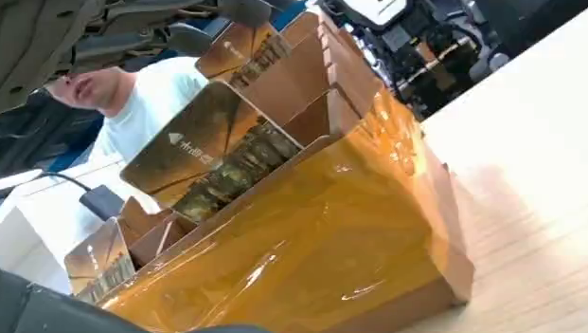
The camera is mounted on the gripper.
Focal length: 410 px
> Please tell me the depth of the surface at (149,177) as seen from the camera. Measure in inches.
5.5 inches.
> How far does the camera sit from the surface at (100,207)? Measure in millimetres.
517 millimetres.
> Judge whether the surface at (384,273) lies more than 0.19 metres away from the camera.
No.
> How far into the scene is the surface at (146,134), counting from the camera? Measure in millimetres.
927 millimetres.
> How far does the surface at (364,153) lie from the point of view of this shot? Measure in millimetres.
127 millimetres.
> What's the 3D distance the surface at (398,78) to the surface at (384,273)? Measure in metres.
1.903 metres.
